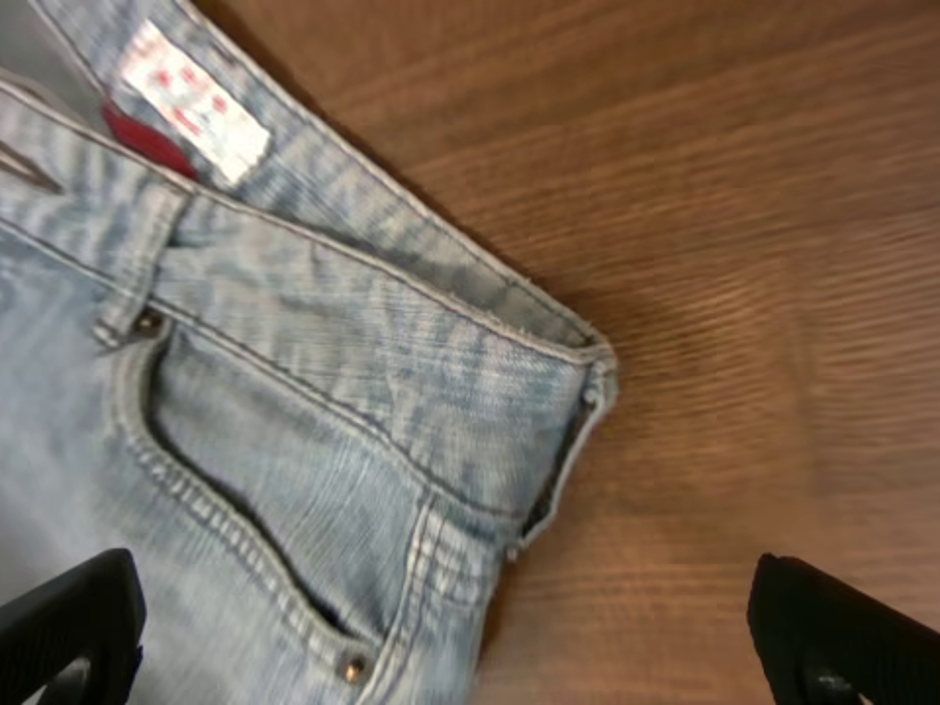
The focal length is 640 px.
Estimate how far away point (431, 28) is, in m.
0.164
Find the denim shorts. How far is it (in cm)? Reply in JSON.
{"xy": [212, 369], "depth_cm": 18.3}
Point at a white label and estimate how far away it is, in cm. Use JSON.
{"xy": [159, 71], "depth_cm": 18.0}
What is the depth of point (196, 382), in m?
0.186
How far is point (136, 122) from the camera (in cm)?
18.3
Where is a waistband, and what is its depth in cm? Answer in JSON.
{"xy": [302, 261], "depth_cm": 16.8}
